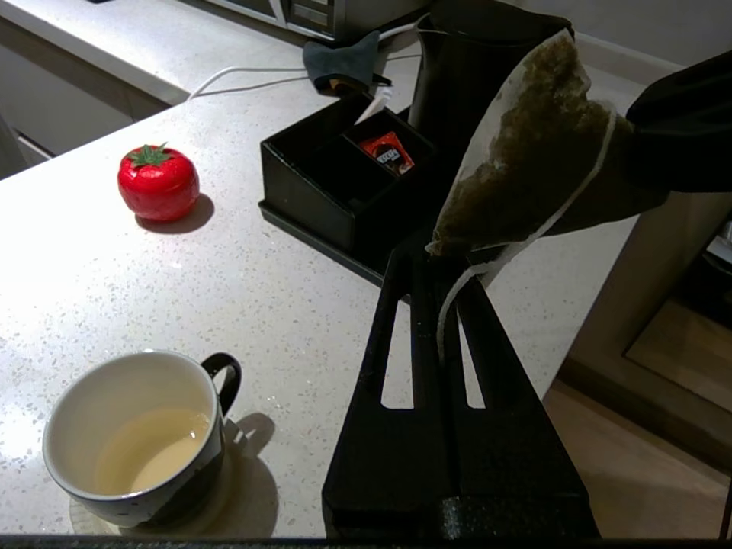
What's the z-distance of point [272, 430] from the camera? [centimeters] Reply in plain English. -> The depth of point [272, 430] is 39 centimeters.
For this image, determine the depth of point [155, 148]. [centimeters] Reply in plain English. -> In camera coordinates, point [155, 148] has a depth of 51 centimeters.
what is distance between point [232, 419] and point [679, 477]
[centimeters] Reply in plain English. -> A string stretched from point [232, 419] to point [679, 477] would measure 131 centimeters.
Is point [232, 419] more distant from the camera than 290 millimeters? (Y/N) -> Y
